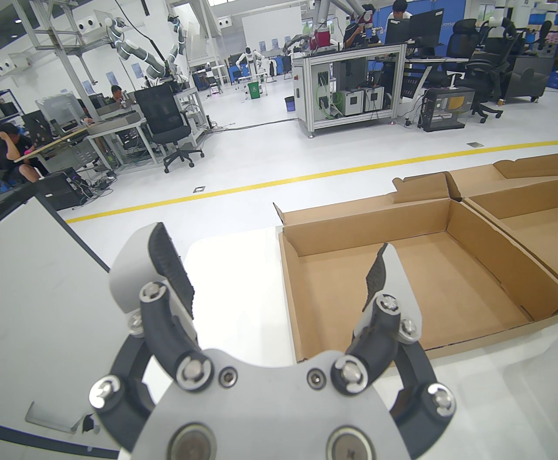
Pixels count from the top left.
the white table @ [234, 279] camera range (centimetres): 39.8
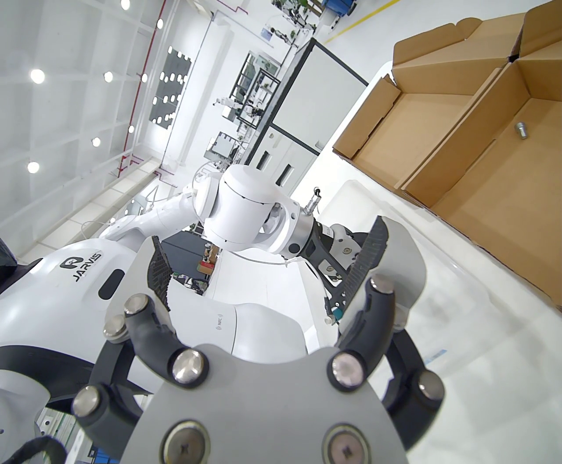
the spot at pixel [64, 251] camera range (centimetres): 39.2
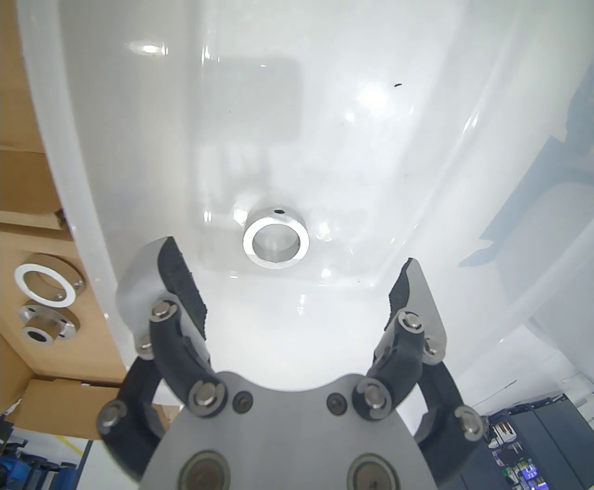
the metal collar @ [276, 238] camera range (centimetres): 17.6
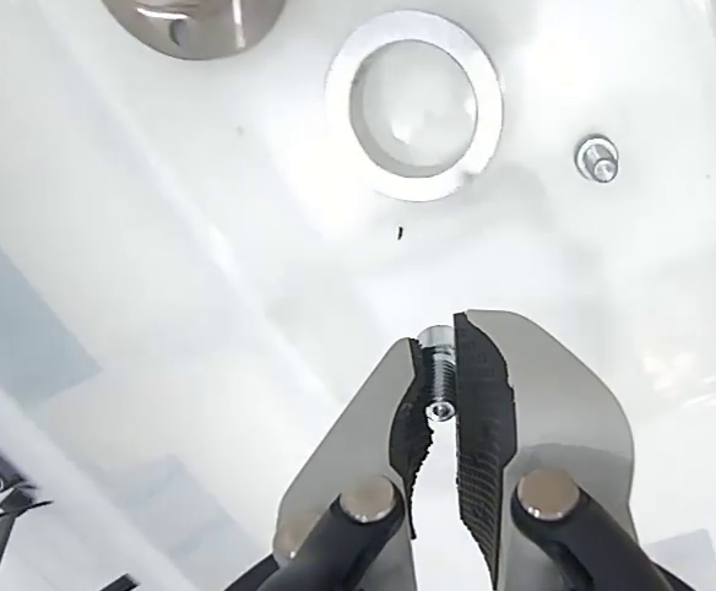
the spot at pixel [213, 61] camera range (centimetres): 19.2
